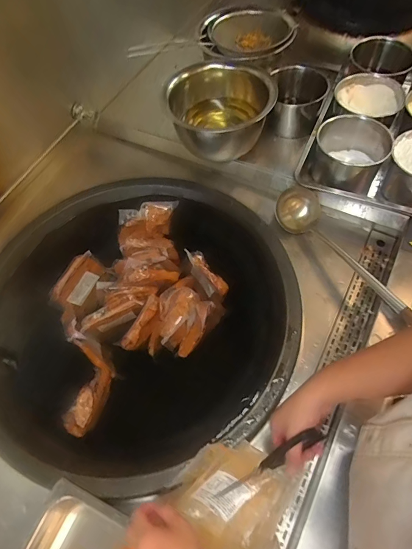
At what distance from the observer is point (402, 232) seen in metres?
0.91

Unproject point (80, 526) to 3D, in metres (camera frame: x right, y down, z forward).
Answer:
(-0.230, 0.462, 0.652)

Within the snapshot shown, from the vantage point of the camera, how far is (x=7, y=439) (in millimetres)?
672

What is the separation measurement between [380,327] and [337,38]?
1.08 m

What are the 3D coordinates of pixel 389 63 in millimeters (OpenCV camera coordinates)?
(626, -721, 1219)

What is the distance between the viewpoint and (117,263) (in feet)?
3.01

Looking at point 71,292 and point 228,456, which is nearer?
point 228,456

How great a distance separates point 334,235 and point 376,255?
12.2 centimetres

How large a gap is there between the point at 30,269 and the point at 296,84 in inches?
37.13

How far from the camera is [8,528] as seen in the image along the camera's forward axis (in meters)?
0.68

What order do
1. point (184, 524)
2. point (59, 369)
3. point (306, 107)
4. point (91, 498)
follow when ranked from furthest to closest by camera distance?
point (306, 107) → point (59, 369) → point (91, 498) → point (184, 524)

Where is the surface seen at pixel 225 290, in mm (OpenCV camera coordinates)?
(48, 38, 864)

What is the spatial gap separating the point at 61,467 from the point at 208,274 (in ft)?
1.62

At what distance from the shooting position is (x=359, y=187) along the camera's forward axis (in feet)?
3.10

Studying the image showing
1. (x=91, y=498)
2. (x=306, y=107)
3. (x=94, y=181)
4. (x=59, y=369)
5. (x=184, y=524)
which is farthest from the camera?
(x=94, y=181)

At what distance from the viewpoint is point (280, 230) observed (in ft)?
2.99

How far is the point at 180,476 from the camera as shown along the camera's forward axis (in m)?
0.63

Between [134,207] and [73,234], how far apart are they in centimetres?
18.9

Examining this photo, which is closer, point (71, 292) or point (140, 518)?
point (140, 518)

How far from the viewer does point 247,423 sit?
67.1 centimetres

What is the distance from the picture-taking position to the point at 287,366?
723 millimetres

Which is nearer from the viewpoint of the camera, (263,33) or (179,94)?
(179,94)

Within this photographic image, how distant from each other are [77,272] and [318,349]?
620mm
